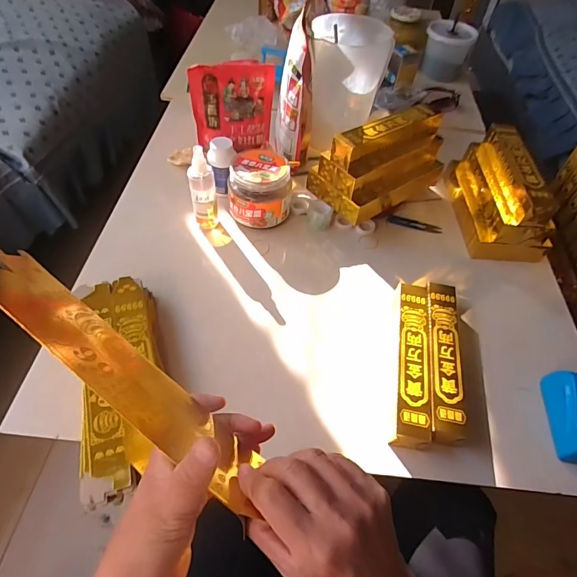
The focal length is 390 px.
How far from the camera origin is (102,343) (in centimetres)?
30.2

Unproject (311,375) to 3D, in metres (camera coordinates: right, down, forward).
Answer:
(0.033, 0.123, 0.547)

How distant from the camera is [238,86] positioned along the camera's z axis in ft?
2.240

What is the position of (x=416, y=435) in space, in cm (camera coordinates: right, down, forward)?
(15.4, 17.7, 46.8)

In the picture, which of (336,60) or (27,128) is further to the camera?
(27,128)

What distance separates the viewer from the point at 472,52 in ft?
7.312

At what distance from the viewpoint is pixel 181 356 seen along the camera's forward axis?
21.39 inches

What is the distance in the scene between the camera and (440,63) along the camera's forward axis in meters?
1.076

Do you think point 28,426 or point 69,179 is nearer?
point 28,426

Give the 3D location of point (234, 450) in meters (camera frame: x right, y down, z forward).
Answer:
(-0.047, 0.139, 0.332)

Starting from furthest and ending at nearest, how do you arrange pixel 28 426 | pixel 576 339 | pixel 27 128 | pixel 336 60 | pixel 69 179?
pixel 69 179
pixel 27 128
pixel 336 60
pixel 576 339
pixel 28 426

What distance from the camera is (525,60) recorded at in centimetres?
165.4

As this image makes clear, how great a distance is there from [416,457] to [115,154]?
1440mm

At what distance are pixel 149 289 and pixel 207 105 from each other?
13.74 inches

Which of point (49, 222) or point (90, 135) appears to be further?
point (90, 135)

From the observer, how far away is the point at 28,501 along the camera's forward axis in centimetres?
89.1

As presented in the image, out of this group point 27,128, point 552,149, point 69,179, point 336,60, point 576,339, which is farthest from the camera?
point 552,149

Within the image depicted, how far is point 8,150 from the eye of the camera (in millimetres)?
1023

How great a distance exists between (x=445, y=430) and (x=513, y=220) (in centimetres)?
38.7

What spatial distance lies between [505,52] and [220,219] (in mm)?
1860

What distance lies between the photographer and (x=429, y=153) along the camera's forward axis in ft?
2.435

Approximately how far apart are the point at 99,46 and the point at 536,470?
5.412 ft

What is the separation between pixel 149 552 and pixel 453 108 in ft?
3.658
